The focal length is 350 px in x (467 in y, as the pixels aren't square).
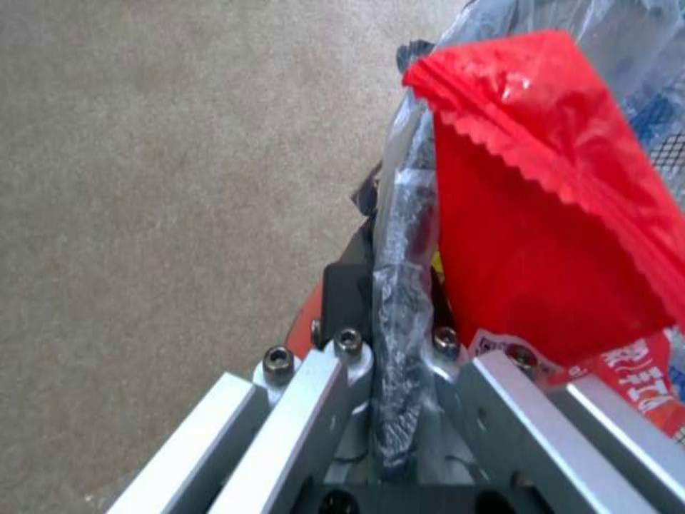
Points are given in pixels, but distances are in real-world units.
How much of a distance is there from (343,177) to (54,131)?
41.0 cm

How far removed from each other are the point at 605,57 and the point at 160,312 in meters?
0.439

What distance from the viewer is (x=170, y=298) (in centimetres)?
42.7

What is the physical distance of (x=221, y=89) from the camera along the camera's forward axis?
58.7 cm

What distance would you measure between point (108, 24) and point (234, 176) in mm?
290

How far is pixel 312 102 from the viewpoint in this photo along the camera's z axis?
0.648 metres

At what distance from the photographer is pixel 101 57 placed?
0.532 m

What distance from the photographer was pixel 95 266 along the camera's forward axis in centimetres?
41.2

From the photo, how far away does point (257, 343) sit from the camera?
440mm

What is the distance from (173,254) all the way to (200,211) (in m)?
0.061

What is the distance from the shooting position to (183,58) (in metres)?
0.587

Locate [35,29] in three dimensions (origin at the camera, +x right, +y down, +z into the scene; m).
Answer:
(-0.453, -0.248, 0.513)

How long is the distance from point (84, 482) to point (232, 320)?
18.5 centimetres

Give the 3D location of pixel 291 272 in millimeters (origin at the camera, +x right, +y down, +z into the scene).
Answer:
(-72, 19, 496)

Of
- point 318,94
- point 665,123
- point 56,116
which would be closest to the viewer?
point 665,123

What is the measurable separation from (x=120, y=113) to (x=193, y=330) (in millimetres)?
277

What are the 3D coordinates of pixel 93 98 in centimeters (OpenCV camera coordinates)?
(-35.9, -16.8, 50.0)

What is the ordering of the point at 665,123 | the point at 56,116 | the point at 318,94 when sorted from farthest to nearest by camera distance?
the point at 318,94 > the point at 56,116 > the point at 665,123

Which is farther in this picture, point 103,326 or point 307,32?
point 307,32

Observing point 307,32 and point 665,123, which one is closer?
point 665,123

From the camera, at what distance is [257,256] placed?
1.600 ft

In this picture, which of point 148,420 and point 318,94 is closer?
point 148,420

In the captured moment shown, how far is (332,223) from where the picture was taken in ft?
1.811
